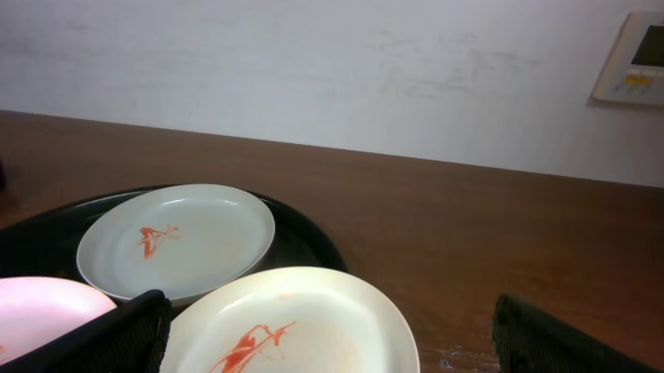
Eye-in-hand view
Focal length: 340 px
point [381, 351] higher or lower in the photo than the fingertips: lower
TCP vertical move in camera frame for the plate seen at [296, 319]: down
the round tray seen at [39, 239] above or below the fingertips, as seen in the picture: above
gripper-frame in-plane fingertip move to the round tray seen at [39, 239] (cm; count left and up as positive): 30.4, -12.5
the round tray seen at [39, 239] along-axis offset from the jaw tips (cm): 21.9
